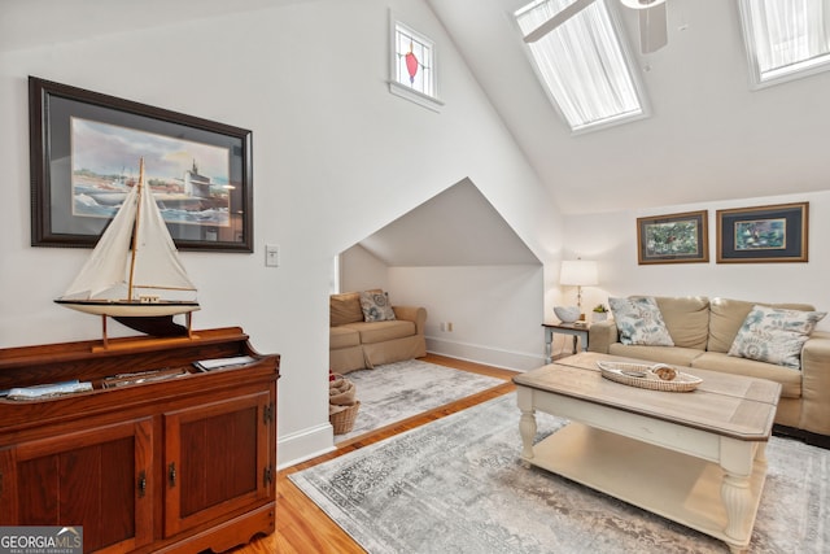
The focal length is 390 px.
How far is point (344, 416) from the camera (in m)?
2.684
